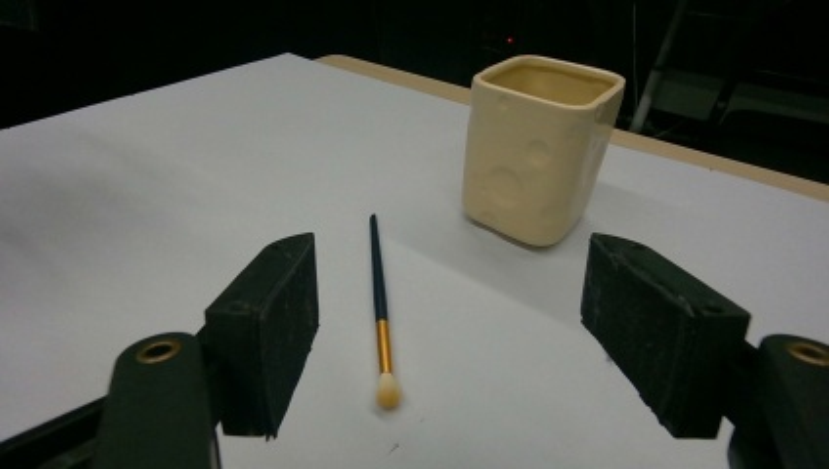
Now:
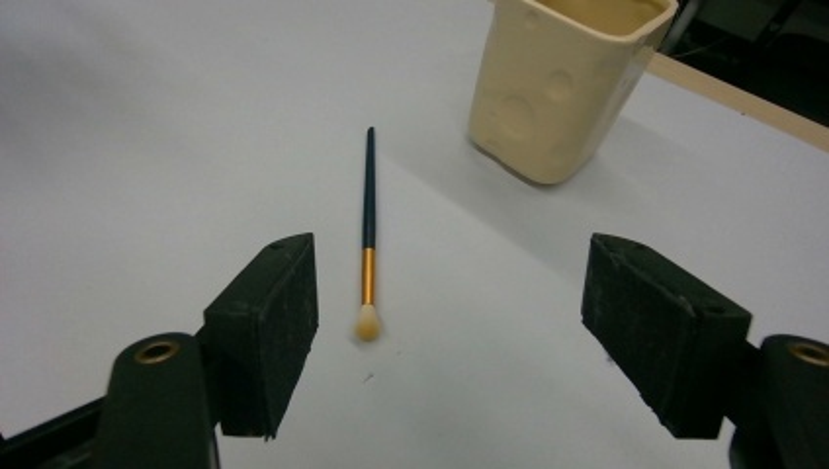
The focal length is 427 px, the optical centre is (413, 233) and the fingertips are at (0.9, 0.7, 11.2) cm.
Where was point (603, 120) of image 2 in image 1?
[583, 179]
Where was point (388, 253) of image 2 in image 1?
[400, 324]
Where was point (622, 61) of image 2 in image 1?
[588, 125]
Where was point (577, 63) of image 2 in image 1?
[549, 132]
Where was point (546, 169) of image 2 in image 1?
[539, 230]
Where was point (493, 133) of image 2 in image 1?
[486, 205]
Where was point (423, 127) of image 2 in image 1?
[421, 210]
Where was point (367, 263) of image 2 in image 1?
[382, 334]
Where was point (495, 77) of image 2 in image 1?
[481, 155]
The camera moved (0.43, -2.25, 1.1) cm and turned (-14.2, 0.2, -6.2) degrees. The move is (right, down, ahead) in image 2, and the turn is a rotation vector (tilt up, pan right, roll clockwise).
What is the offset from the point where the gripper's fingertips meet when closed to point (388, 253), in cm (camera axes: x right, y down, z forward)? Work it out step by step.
Match in image 1: (400, 324)
Lens distortion: small
Without the rotation = (400, 324) rotated by (14.2, -0.2, 6.2) degrees = (395, 215)
Shift in y = 215 - 253 = -38 px
Pixels from centre = 215 - 233 = -18 px
Depth = (focal length * move down - pixels from centre * move ahead) / shift = (427 * (-2.25) - (-18) * 1.1) / (-38) = (-960.75 - (-19.8)) / (-38) = -940.95 / (-38) = 24.8 cm
Right of the camera = (x - centre x) * depth / focal length = (388 - 413) * 24.8 / 427 = -1.5 cm
Down from the camera = (y - centre y) * depth / focal length = (253 - 233) * 24.8 / 427 = 1.2 cm
From the fingertips = (right, down, depth) - fingertips = (-1.5, 1.2, 24.8) - (0.9, 0.7, 11.2) = (-2.4, 0.5, 13.6) cm
Between the fingers? no
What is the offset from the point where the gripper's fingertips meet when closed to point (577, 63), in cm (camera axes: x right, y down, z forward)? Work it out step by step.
Match in image 1: (549, 132)
Lens distortion: small
Without the rotation = (549, 132) rotated by (14.2, -0.2, 6.2) degrees = (577, 29)
Shift in y = 29 - 63 = -34 px
Pixels from centre = 29 - 233 = -204 px
Depth = (focal length * move down - pixels from centre * move ahead) / shift = (427 * (-2.25) - (-204) * 1.1) / (-34) = (-960.75 - (-224.4)) / (-34) = -736.35 / (-34) = 21.7 cm
Right of the camera = (x - centre x) * depth / focal length = (577 - 413) * 21.7 / 427 = 8.3 cm
Down from the camera = (y - centre y) * depth / focal length = (63 - 233) * 21.7 / 427 = -8.6 cm
From the fingertips = (right, down, depth) - fingertips = (8.3, -8.6, 21.7) - (0.9, 0.7, 11.2) = (7.4, -9.3, 10.5) cm
Between the fingers? no
